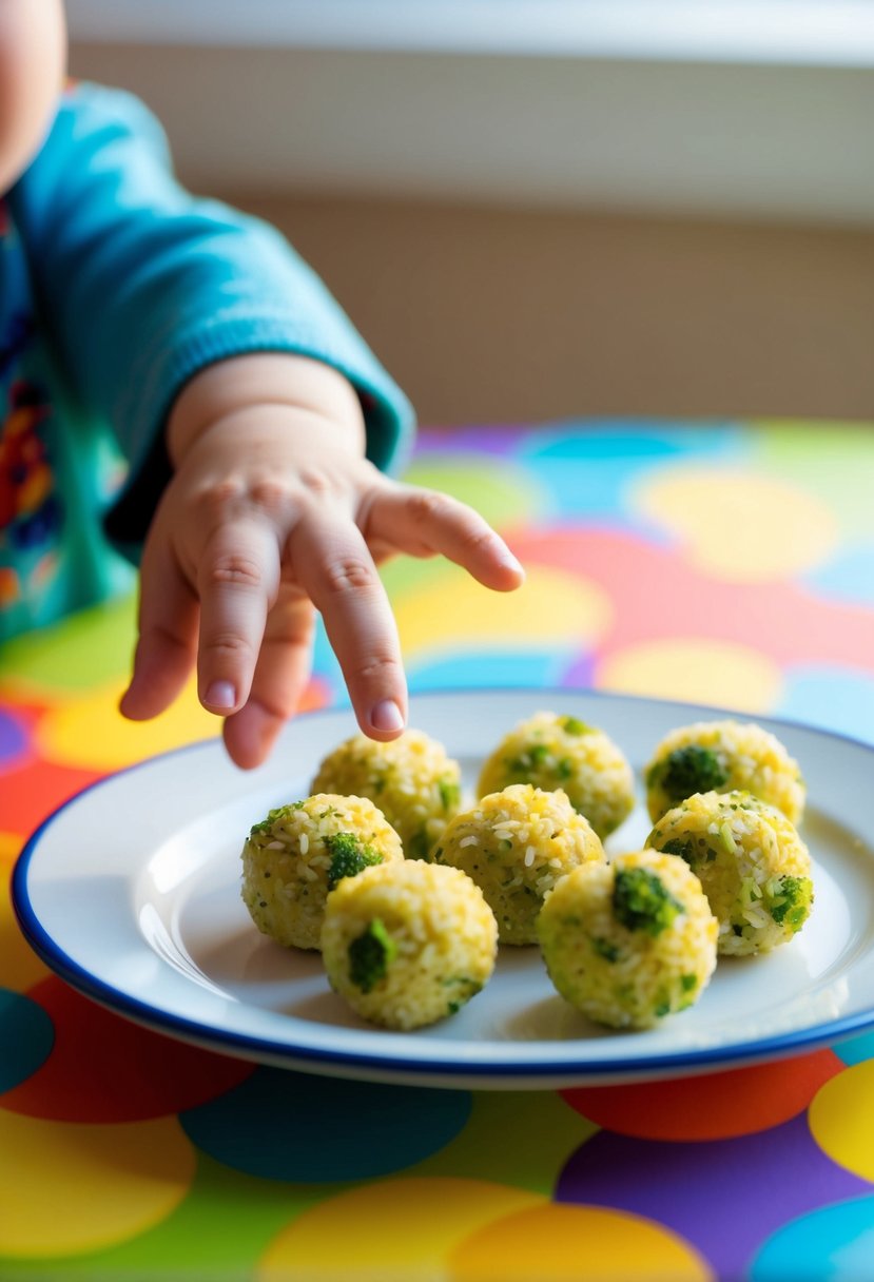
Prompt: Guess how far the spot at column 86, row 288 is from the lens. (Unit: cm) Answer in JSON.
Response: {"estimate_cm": 79.8}

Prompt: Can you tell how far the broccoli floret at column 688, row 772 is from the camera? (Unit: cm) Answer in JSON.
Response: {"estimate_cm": 54.9}

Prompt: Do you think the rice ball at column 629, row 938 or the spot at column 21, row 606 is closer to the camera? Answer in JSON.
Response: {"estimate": "rice ball at column 629, row 938"}

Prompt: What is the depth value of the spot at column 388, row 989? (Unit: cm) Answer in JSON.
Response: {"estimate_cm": 46.8}

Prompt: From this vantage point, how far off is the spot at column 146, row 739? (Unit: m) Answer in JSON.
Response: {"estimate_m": 0.659}

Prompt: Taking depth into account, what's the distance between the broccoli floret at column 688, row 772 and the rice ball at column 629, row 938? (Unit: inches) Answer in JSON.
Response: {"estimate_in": 3.6}

